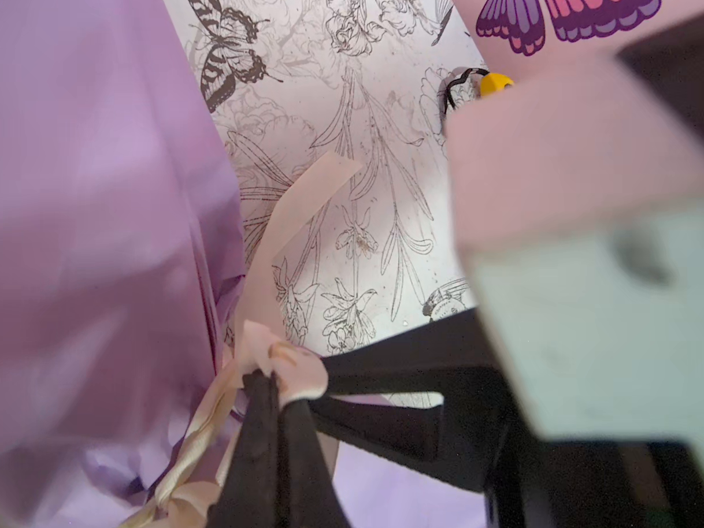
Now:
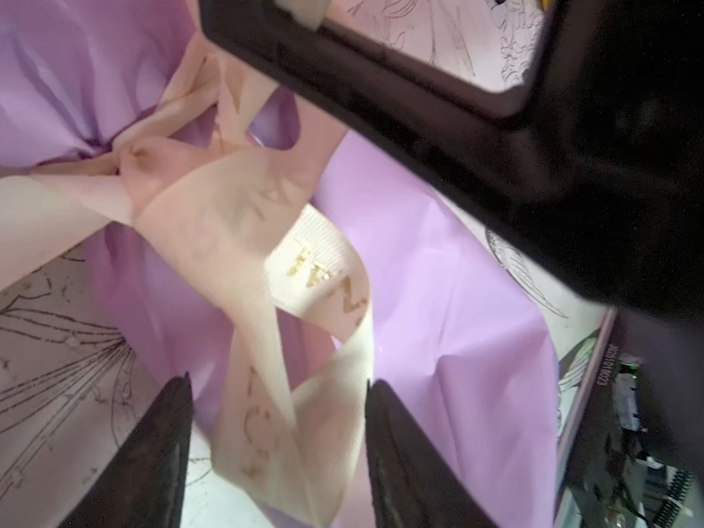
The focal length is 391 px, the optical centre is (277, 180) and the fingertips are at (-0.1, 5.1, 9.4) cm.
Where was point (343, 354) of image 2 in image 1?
out of view
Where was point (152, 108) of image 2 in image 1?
[179, 442]
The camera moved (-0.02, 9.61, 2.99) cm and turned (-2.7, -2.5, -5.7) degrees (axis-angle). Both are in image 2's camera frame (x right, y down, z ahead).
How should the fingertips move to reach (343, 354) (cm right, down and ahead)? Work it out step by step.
Match in image 1: out of view, so can't triangulate
Estimated depth ≈ 9.8 cm
Right of the camera ≈ 1.7 cm
Down from the camera ≈ 4.1 cm
Offset = (right, down, depth) − fingertips = (1.7, 4.1, 9.8) − (-0.1, 5.1, 9.4) = (1.8, -1.0, 0.4) cm
Is that point where the fingertips would close? maybe
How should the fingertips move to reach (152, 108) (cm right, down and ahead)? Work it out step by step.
Match in image 1: (179, 442)
Lens distortion: small
Corrected for the turn = (179, 442) rotated by (2.7, 2.5, 5.7) degrees = (176, 404)
Disparity in y = 404 − 108 = 296 px
Pixels from centre = 404 − 180 = 224 px
Depth = (focal length × move down − pixels from centre × move ahead) / disparity = (391 × 9.61 − 224 × 2.99) / 296 = (3757.51 − 669.76) / 296 = 3087.75 / 296 = 10.4 cm
Right of the camera = (x − centre x) × depth / focal length = (152 − 277) × 10.4 / 391 = -3.3 cm
Down from the camera = (y − centre y) × depth / focal length = (108 − 180) × 10.4 / 391 = -1.9 cm
Offset = (right, down, depth) − fingertips = (-3.3, -1.9, 10.4) − (-0.1, 5.1, 9.4) = (-3.2, -7.0, 1.0) cm
Is that point where the fingertips would close? no
